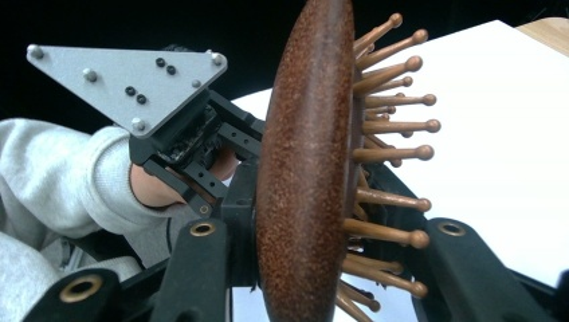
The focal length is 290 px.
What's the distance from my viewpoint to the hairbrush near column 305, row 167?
2.4 inches
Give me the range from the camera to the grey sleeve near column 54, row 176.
13.0 inches
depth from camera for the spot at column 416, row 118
13.9 inches
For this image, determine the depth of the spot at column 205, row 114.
7.8 inches
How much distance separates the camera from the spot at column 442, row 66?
16.1 inches
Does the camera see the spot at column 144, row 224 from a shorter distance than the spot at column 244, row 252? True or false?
False
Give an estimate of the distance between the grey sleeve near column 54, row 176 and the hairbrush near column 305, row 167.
15.0 inches
